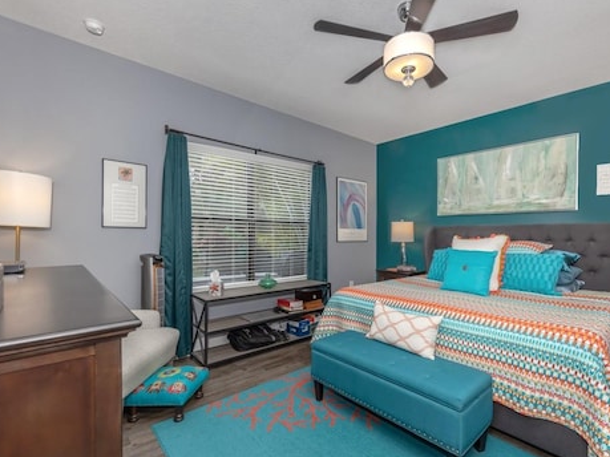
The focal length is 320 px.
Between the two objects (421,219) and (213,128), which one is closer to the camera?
(213,128)

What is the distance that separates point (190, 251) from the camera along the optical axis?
3.38 meters

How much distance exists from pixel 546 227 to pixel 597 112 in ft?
3.93

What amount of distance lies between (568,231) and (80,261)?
449cm

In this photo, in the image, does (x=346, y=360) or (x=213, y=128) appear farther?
(x=213, y=128)

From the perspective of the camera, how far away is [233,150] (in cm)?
375

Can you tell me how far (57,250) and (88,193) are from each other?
1.66 ft

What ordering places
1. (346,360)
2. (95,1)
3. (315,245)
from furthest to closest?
1. (315,245)
2. (95,1)
3. (346,360)

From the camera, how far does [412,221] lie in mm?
4535

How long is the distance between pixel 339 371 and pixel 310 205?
2583mm

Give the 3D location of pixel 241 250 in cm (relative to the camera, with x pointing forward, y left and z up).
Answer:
(384, 69, -27)

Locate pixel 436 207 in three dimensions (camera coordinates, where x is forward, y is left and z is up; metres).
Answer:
(4.23, -1.84, 0.28)

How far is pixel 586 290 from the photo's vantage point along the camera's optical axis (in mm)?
2699

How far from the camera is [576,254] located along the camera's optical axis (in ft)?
8.96

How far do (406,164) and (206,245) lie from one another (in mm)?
2988

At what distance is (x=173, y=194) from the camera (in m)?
3.30

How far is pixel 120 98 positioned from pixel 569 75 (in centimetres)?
403

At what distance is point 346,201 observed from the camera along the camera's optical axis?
4727 mm

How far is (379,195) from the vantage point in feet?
16.8

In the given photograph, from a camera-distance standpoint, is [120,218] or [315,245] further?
[315,245]

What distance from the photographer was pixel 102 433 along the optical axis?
0.79 m

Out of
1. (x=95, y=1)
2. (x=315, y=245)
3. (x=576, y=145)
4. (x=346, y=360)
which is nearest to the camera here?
(x=346, y=360)

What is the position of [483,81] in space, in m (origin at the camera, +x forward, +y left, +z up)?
(2.95, -1.72, 1.40)
